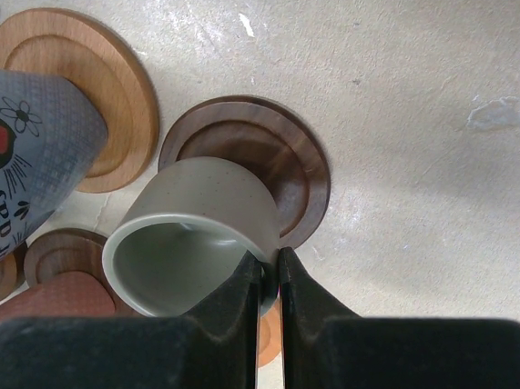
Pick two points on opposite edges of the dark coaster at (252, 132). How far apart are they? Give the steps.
Physical size ~ 8.2 cm
Edge pixels: (183, 115), (327, 204)
Apparent size = sqrt((327 - 183)**2 + (204 - 115)**2) = 169 px
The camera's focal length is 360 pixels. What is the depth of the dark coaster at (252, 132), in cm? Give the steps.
Depth = focal length * physical size / apparent size = 360 * 8.2 / 169 = 17.5 cm
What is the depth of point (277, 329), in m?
0.227
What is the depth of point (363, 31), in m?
0.147
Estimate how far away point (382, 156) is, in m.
0.171
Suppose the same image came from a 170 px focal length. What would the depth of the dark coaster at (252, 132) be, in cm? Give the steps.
Depth = focal length * physical size / apparent size = 170 * 8.2 / 169 = 8.2 cm
